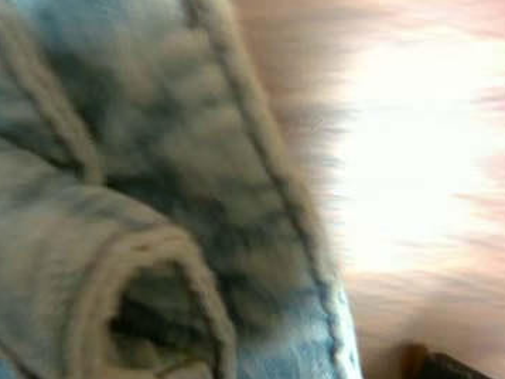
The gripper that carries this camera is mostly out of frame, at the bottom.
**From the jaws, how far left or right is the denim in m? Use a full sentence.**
The left/right gap between the gripper fingers and the denim measures 0.030 metres to the left.

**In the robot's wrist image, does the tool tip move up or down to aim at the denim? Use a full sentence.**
Aiming the end effector at the denim requires, in the camera image, a move up.

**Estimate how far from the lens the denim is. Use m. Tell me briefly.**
The denim appears at a camera distance of 0.083 metres.

